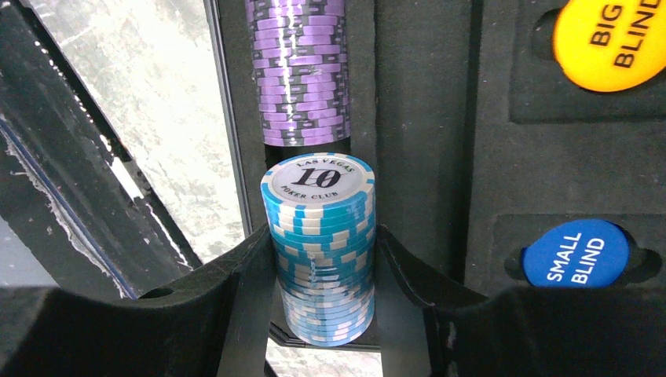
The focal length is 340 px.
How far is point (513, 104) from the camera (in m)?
0.14
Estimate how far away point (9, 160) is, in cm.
23.4
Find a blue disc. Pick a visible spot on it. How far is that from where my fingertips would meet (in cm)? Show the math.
Where the fingertips would meet: at (326, 229), depth ~ 14.9 cm
Blue disc: at (576, 258), depth ~ 17.1 cm
Forward = object depth - fingertip depth = 17.1 - 14.9 = 2.2 cm
Right of the fingertips ~ 12.6 cm
Down from the fingertips ~ 1.8 cm
Total distance = sqrt(forward**2 + right**2 + down**2) = sqrt(2.2**2 + 12.6**2 + 1.8**2) = 12.9 cm
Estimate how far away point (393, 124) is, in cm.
16.4
